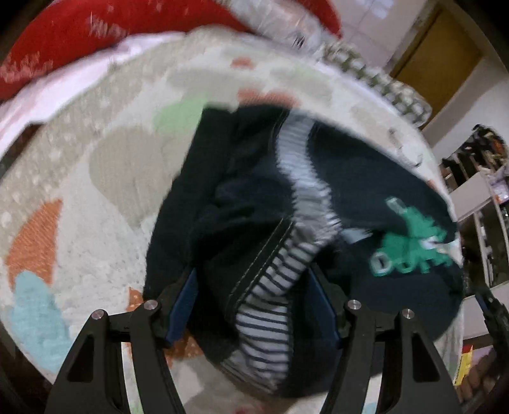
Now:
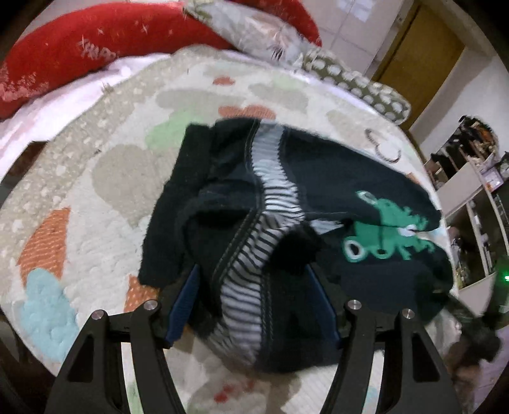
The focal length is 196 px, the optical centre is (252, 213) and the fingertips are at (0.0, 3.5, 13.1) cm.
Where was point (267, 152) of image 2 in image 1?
[295, 147]
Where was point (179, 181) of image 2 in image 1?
[192, 174]
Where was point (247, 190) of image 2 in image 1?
[273, 190]
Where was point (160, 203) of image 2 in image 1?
[167, 200]
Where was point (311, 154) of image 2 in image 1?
[338, 152]
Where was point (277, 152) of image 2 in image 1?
[306, 148]
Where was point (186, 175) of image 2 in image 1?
[200, 168]
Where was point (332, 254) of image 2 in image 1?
[357, 266]
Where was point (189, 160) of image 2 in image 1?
[204, 150]
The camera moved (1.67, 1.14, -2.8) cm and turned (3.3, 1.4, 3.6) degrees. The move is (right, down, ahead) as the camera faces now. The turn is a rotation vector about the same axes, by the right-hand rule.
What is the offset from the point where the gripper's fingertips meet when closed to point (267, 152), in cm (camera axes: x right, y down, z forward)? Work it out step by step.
Same point in image 1: (295, 147)
Lens distortion: too large to triangulate
Depth ≈ 22.1 cm
Right of the camera ≈ 1.7 cm
Down from the camera ≈ -7.2 cm
Offset = (right, down, depth) − fingertips = (1.7, -7.2, 22.1) − (0.0, 3.5, 13.1) = (1.7, -10.7, 9.0) cm
Would closing now pinch that exact spot? no
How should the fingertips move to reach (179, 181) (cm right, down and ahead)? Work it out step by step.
Same point in image 1: (192, 174)
Lens distortion: small
Without the rotation = (192, 174) rotated by (-3.3, -1.4, -3.6) degrees = (185, 189)
Disparity in y = 189 − 181 = 8 px, too small to triangulate
Depth ≈ 16.1 cm
Right of the camera ≈ -6.4 cm
Down from the camera ≈ -2.8 cm
Offset = (right, down, depth) − fingertips = (-6.4, -2.8, 16.1) − (0.0, 3.5, 13.1) = (-6.4, -6.3, 3.0) cm
Would closing now pinch that exact spot? no
